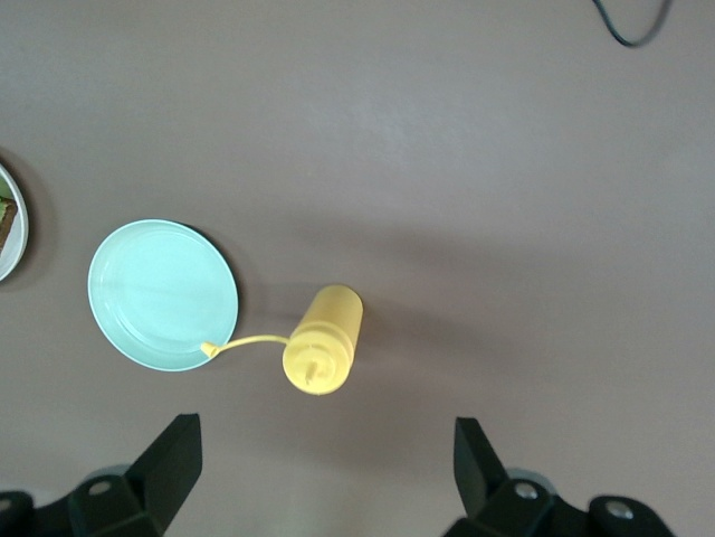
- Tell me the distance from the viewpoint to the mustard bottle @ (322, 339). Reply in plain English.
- The camera sees the mustard bottle @ (322, 339) at a depth of 38.3 cm.
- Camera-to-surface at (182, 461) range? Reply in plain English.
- Along the camera's viewing axis, the surface at (182, 461) is 13.5 cm out.
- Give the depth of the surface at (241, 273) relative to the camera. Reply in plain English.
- The distance between the lens and the surface at (241, 273) is 55.1 cm.
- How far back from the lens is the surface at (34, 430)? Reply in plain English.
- From the lens, the surface at (34, 430) is about 63.5 cm away.
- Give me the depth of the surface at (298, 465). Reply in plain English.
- Seen from the camera, the surface at (298, 465) lies at a depth of 60.4 cm.
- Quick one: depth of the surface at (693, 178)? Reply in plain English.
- The estimated depth of the surface at (693, 178) from the camera is 47.7 cm.
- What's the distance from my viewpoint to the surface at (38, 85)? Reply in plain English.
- From the viewpoint of this photo, the surface at (38, 85) is 52.5 cm away.
